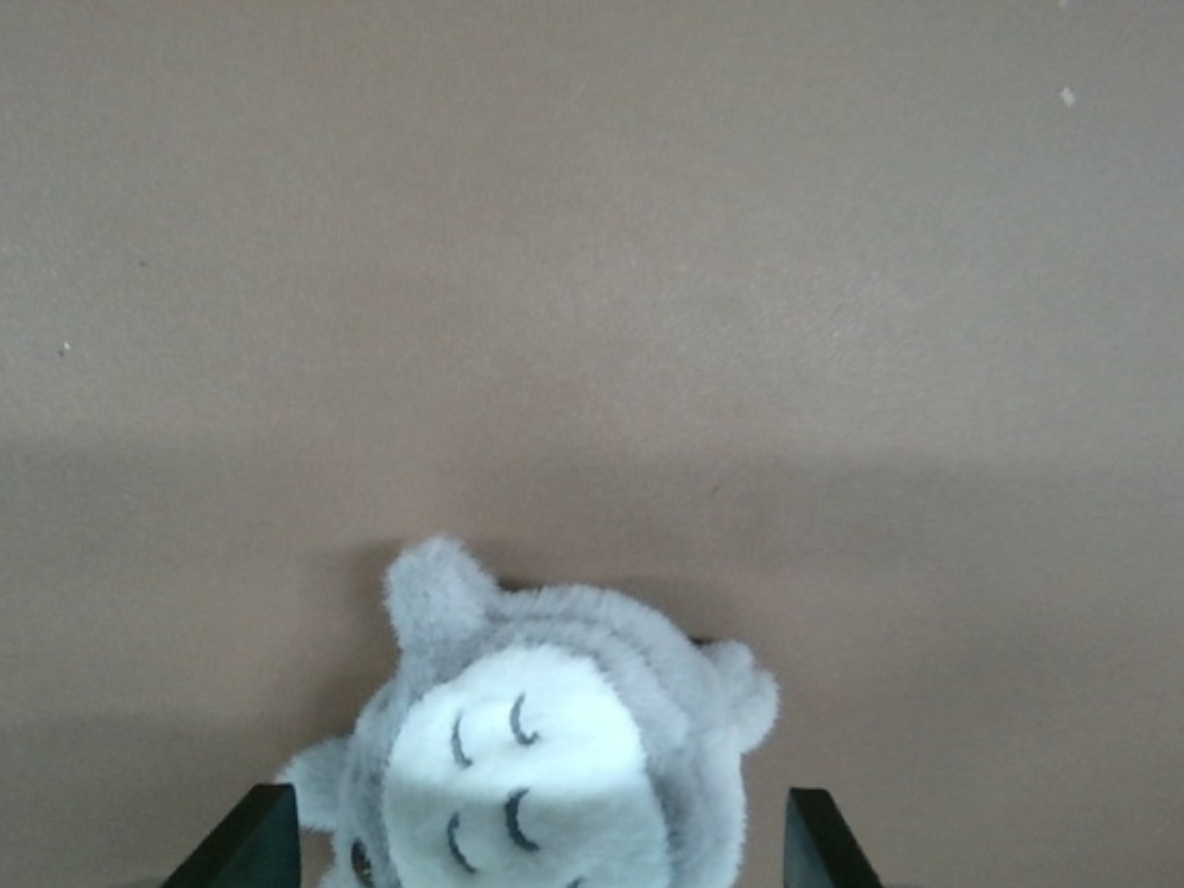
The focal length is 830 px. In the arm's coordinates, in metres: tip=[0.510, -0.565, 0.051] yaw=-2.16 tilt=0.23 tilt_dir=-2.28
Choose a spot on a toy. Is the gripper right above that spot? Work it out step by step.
Toy: at (527, 824)
Spot straight below the gripper: (541, 836)
Offset right in the picture ≈ -0.005 m
Offset up in the picture ≈ 0.010 m
Picture right, in the arm's axes = (cos(yaw), sin(yaw)) = (cos(-2.16), sin(-2.16)) = (-0.556, -0.831)
Picture up, in the arm's axes = (-sin(yaw), cos(yaw)) = (0.831, -0.556)
Move = offset right * picture right + offset up * picture up = -0.005 * (-0.556, -0.831) + 0.010 * (0.831, -0.556) = (0.011, -0.001) m
Goal = tip + move = (0.510, -0.565) + (0.011, -0.001) = (0.521, -0.566) m
Length of the move = sqrt(0.011^2 + (-0.001)^2) = 0.011 m
Lined up (within 0.02 m)? 0.011 < 0.02, so yes
